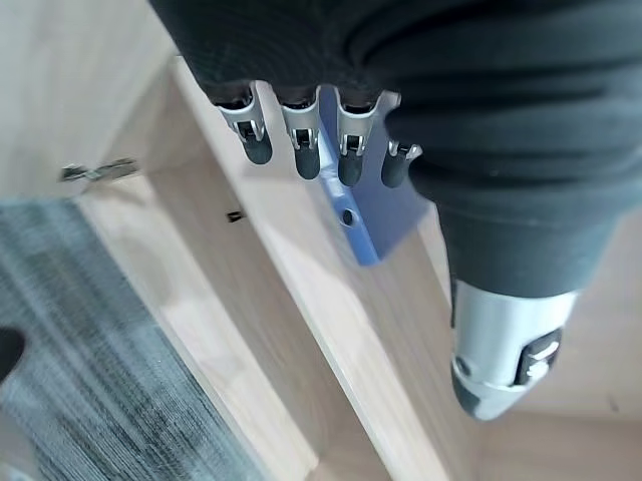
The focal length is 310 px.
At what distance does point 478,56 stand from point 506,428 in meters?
0.795

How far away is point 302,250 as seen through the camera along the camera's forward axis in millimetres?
382

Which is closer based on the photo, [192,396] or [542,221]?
[542,221]

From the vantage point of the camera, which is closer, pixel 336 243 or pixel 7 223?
pixel 336 243

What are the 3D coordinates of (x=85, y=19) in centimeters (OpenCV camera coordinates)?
(-18.6, -18.4, 23.7)

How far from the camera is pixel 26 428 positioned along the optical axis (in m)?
0.491

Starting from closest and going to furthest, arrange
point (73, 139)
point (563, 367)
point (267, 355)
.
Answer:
point (73, 139), point (563, 367), point (267, 355)

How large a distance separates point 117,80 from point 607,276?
0.702m

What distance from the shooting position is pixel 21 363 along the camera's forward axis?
0.504m

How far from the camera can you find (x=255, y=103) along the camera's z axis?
0.135m

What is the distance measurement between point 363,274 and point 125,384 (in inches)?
20.12

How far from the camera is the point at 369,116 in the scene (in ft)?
0.464

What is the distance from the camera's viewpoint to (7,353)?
0.478 meters

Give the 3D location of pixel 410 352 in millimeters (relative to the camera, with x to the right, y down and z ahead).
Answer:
(133, 151, 505)

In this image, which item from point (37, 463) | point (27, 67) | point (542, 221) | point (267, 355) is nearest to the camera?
point (542, 221)

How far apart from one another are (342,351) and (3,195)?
0.564 meters

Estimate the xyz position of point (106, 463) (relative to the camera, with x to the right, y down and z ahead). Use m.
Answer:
(-0.393, 0.364, 0.554)

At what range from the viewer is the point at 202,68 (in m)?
0.081

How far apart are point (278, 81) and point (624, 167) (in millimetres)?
71

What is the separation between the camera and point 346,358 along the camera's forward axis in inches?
15.69

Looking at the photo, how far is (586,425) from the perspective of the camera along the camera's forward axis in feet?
1.907

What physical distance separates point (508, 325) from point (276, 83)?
3.02 inches

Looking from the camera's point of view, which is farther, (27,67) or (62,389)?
(62,389)
